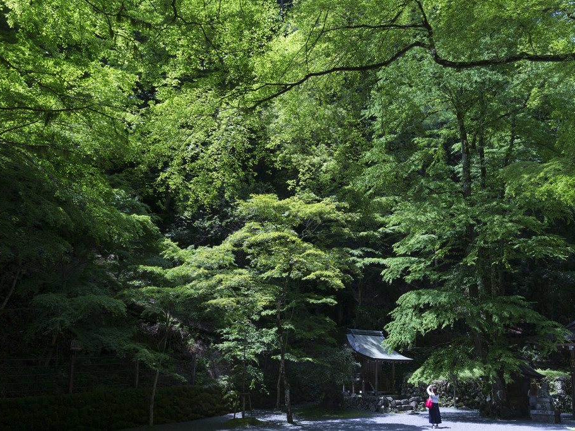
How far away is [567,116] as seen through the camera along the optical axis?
8627 millimetres

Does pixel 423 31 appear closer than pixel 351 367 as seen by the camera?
Yes

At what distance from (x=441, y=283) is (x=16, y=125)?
22.3 meters

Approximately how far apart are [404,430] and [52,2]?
11.4 metres

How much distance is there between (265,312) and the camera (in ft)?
44.5

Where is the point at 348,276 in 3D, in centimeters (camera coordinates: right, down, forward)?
(169, 169, 1326)

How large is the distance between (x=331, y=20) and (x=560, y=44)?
2.85 meters

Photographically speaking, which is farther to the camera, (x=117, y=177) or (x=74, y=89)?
(x=117, y=177)

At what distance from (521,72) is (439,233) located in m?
4.69

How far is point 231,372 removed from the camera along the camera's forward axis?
50.3 ft

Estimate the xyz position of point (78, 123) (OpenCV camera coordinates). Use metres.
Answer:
(-3.19, -1.41, 7.42)

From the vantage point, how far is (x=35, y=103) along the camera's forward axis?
639 cm

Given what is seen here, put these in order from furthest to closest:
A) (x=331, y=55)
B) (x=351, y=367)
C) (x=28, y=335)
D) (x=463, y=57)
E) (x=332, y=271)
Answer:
(x=351, y=367), (x=332, y=271), (x=28, y=335), (x=463, y=57), (x=331, y=55)

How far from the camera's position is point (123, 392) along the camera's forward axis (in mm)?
12071

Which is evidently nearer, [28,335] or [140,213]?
[28,335]

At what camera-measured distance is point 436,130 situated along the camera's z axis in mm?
14076

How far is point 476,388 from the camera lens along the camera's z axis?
17.6m

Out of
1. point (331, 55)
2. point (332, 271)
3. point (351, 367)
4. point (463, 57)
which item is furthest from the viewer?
point (351, 367)

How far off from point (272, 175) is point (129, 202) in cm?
1052

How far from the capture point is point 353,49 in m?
6.29

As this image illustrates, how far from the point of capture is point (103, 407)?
11.5m

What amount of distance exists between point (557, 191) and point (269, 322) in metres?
12.8

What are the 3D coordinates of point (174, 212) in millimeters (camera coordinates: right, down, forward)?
(-4960, -111, 21297)
